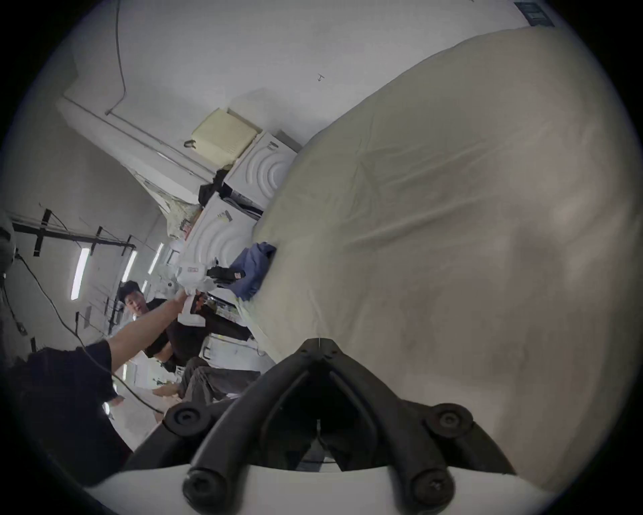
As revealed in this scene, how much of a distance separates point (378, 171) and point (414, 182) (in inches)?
3.68

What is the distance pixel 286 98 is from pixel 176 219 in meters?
1.148

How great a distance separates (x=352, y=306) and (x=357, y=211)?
5.74 inches

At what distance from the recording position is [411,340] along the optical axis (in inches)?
5.21

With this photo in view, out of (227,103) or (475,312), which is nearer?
(475,312)

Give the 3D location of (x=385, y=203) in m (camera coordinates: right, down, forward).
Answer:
(0.084, -0.071, 0.233)

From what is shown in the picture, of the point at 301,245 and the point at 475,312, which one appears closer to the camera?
the point at 475,312

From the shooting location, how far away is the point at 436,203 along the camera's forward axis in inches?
6.60

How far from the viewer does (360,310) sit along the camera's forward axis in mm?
191

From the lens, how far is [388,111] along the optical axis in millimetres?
381

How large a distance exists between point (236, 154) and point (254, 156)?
0.677 ft

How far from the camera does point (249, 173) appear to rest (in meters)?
1.164

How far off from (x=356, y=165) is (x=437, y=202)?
23.5cm

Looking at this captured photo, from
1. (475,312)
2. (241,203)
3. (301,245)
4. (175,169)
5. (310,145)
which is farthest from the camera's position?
(175,169)

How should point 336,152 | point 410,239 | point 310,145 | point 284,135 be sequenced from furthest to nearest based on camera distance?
point 284,135 → point 310,145 → point 336,152 → point 410,239

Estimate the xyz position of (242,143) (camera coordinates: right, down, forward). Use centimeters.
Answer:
(-63.4, -91.3, 126.3)

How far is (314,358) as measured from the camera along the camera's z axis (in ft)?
0.263

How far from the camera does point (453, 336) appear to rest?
107 millimetres

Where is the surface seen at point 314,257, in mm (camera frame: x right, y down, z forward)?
(-12, -1, 321)

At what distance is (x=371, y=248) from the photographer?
220 millimetres

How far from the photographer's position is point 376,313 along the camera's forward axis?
0.174 meters

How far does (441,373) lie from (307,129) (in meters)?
1.569

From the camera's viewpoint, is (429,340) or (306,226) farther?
(306,226)
